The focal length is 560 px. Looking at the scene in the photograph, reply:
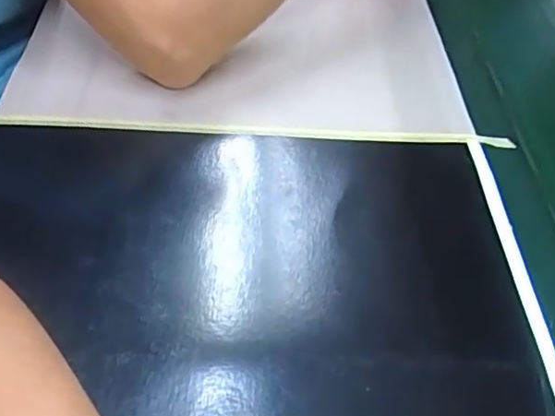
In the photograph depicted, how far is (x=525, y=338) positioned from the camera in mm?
324

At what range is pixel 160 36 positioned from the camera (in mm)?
405

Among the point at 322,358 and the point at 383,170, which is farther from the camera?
the point at 383,170

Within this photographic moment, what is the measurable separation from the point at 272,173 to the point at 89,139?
0.140 m

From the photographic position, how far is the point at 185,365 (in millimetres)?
303

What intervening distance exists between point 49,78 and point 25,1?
145 millimetres

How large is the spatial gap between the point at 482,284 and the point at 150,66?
0.287m

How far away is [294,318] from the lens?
32.9cm

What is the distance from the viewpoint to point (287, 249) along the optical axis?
360 mm

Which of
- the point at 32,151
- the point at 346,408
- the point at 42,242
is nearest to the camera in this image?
the point at 346,408

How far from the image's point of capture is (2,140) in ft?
1.358

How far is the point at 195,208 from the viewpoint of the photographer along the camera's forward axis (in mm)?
374

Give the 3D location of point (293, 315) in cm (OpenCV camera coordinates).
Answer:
(0.9, 6.3, 33.0)

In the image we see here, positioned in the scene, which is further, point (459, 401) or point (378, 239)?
point (378, 239)

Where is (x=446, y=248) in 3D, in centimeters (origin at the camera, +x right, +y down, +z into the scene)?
(10.9, 2.6, 36.0)

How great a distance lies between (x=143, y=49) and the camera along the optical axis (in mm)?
415

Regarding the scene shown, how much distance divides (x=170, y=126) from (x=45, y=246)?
0.131 meters

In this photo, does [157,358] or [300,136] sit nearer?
[157,358]

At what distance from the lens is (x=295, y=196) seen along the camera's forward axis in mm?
391

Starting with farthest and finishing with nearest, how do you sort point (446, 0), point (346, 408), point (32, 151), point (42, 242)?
point (446, 0) > point (32, 151) > point (42, 242) > point (346, 408)

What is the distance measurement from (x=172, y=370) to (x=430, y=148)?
257 mm

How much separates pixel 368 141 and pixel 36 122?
0.252 m

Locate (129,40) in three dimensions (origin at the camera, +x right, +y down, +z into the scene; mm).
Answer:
(-109, -125, 415)
